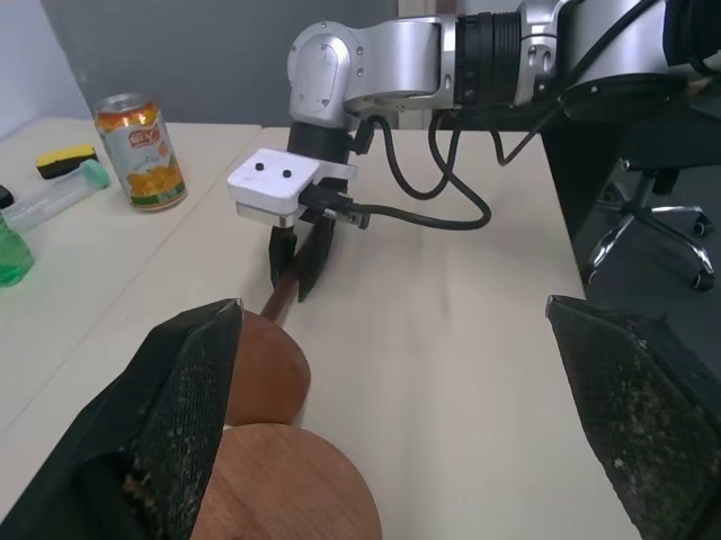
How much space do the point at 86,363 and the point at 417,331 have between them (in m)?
0.253

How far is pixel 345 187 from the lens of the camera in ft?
1.067

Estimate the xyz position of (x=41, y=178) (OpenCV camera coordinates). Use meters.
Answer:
(-0.417, -0.125, 0.577)

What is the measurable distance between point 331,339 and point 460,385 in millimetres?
99

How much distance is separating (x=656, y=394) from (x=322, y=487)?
0.211 m

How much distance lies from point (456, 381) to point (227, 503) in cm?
16.0

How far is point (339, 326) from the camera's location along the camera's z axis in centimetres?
34.8

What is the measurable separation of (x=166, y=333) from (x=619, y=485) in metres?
0.081

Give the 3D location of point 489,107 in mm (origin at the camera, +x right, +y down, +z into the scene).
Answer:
(86, -111, 296)

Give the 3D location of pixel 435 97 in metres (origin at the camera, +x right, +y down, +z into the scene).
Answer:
(0.048, -0.114, 0.289)

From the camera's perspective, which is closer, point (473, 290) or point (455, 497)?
point (455, 497)

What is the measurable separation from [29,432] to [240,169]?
225 millimetres

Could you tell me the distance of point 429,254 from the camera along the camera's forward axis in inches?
16.08

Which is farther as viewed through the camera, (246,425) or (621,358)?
(246,425)

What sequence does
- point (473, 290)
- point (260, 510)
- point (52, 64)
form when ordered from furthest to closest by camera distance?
point (52, 64), point (473, 290), point (260, 510)

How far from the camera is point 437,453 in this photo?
266mm

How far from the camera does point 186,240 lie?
45.5 centimetres

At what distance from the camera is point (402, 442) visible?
0.894 feet

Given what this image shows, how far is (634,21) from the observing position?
0.244 m

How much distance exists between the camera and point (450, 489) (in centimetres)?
24.9

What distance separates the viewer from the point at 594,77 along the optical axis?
0.846 ft

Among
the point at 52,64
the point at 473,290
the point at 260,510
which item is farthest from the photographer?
the point at 52,64

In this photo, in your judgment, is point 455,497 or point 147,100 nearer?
point 455,497
